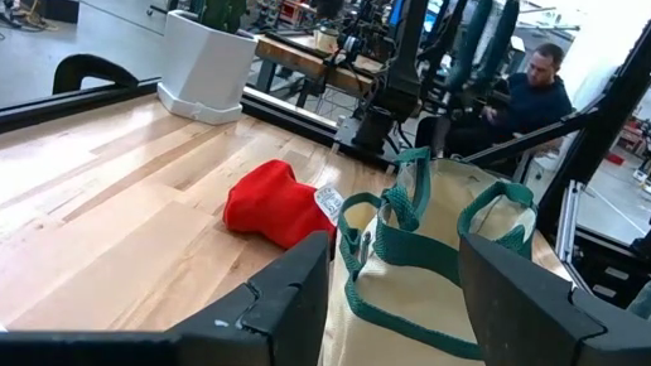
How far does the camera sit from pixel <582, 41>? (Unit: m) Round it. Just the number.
3.43

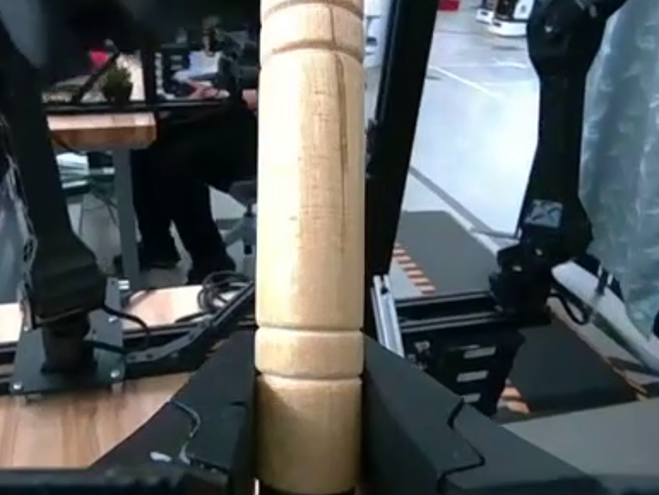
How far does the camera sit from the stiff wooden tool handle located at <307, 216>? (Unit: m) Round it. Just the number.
0.09

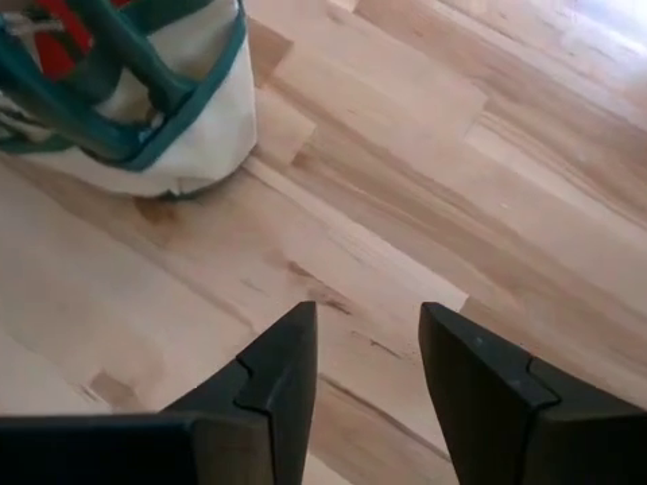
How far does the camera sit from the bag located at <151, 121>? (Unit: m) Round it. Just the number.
0.19

